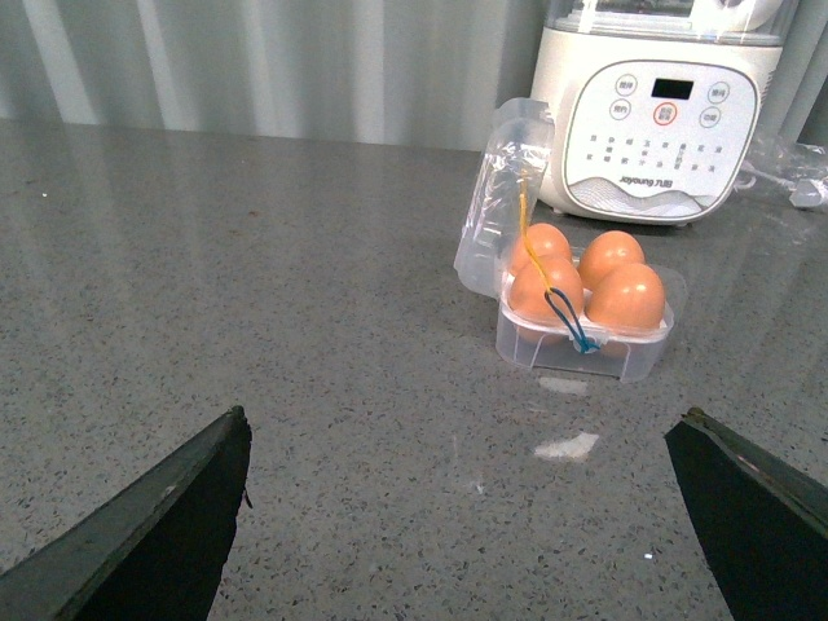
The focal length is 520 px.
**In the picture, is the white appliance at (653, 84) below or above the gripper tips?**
above

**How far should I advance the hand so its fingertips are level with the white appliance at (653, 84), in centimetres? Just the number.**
39.6

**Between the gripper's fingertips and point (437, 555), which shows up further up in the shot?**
the gripper's fingertips

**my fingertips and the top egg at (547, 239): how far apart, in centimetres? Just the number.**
25.2

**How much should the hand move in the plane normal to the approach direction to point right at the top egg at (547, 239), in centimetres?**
right 7.8 / down 5.3

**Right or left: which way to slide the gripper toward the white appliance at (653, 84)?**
right

